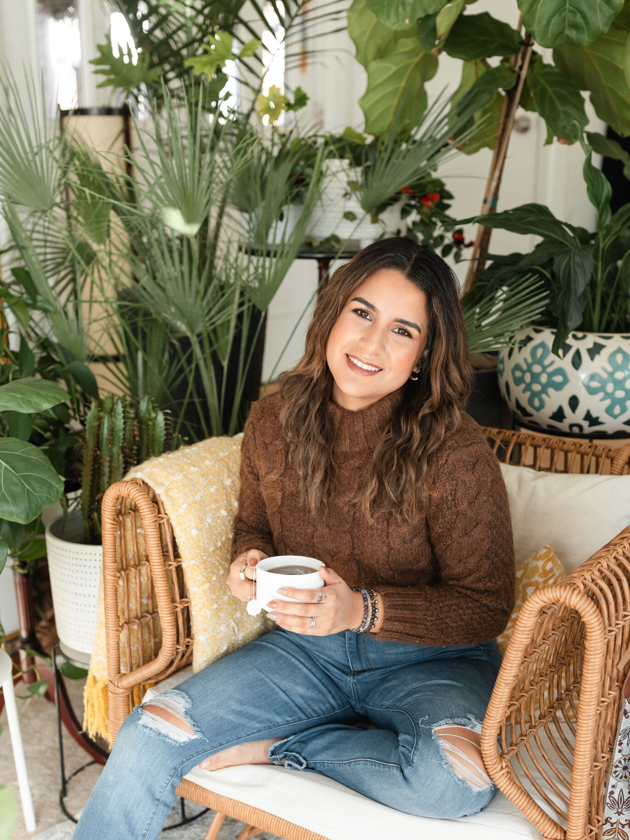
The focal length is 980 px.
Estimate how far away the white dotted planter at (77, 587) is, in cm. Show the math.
Endpoints: (69, 510), (88, 666)
Real span ≈ 28.0 cm
Apparent span = √((88 − 69)² + (666 − 510)²) = 157 px
Depth = focal length × real span / apparent span = 980 × 28.0 / 157 = 174.8 cm
